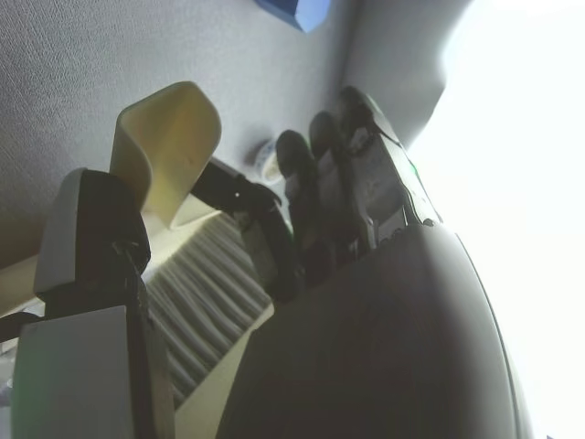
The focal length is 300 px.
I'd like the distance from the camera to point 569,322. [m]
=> 0.348 m
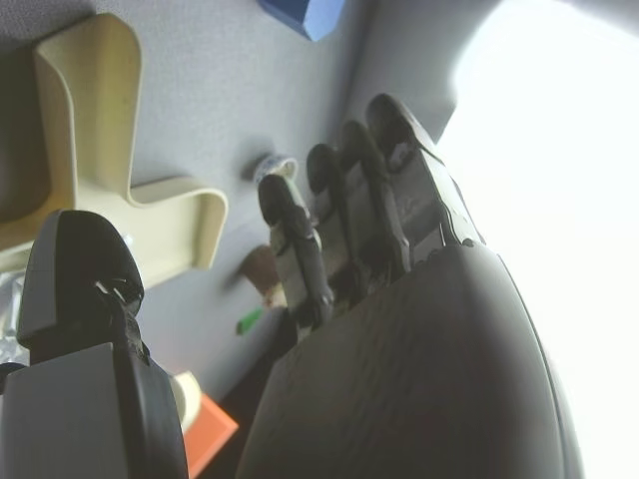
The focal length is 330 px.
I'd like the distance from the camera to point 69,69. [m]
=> 0.121 m
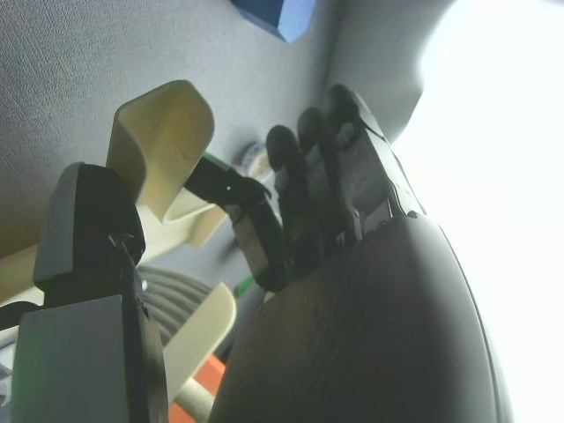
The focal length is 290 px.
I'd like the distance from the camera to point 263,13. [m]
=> 0.161 m
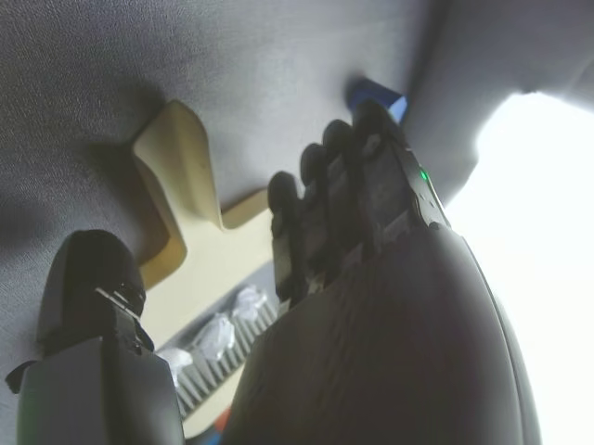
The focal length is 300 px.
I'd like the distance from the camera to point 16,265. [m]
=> 0.125 m
